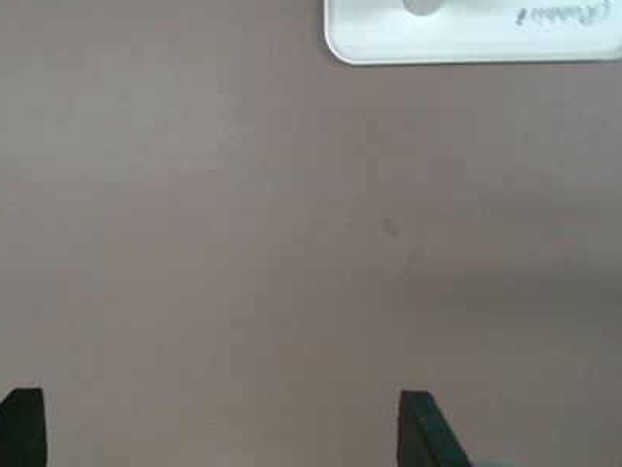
<question>Say how far the point at 436,62 is from the point at 132,64. Answer in centimetres. Leave out the unit.</question>
<answer>31.5</answer>
<question>Can you estimate how far the point at 388,258 is from the point at 69,224 in centimetres? Leave out the unit.</question>
<answer>34.7</answer>
<question>How far away from the viewer does the point at 388,258 sit in centimetres? Leave out the unit.</question>
<answer>63.9</answer>
<question>Any idea how far the point at 452,217 is from the point at 205,39 in centimetres? Leave out the unit.</question>
<answer>31.5</answer>
<question>Work out how far the point at 205,39 is from the camera's viewpoint. Answer in centimetres. Leave out the unit.</question>
<answer>61.1</answer>
<question>i need the depth for the point at 394,112
Answer in centimetres. Leave out the unit.</question>
<answer>61.9</answer>
<question>Depth estimate for the point at 452,217, please. Answer in centimetres. Leave out the unit.</question>
<answer>63.2</answer>
<question>From where this photo was taken, how far away is the point at 69,224 in centimetres? Leave out the unit.</question>
<answer>63.9</answer>
